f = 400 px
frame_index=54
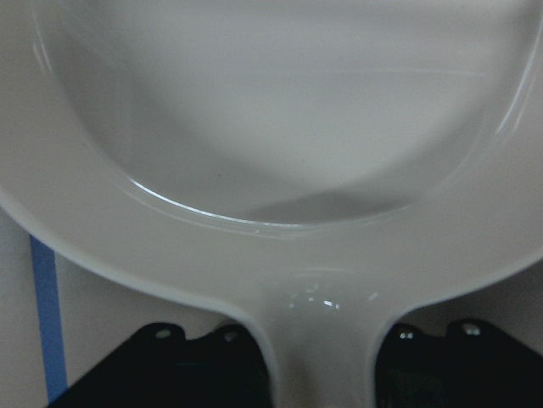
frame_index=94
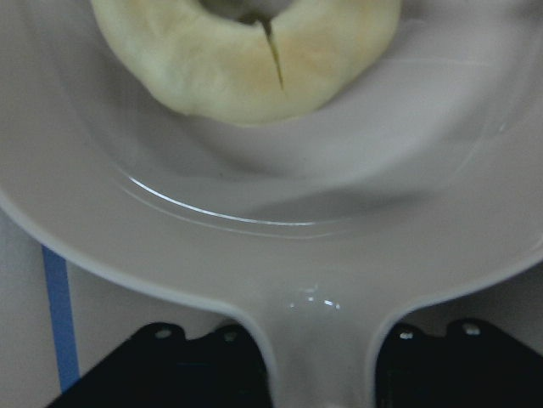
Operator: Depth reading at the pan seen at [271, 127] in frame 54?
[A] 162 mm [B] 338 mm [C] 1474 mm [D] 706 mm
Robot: A
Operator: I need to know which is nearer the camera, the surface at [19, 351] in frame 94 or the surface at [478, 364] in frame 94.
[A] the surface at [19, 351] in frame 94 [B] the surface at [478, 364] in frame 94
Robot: B
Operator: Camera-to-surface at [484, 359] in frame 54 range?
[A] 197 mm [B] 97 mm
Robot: B
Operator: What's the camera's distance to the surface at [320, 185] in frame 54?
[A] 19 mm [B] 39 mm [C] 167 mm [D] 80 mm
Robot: C
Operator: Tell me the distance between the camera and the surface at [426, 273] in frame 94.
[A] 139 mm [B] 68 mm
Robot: A
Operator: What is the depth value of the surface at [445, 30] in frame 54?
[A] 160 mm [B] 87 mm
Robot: A
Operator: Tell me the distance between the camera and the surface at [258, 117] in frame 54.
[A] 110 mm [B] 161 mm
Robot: B
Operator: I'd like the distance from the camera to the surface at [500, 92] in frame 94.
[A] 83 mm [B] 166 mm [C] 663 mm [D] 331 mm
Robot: B
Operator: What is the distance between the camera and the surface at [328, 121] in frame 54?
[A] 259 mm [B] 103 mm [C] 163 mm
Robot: C
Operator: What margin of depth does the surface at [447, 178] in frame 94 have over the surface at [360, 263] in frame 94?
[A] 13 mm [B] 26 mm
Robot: B
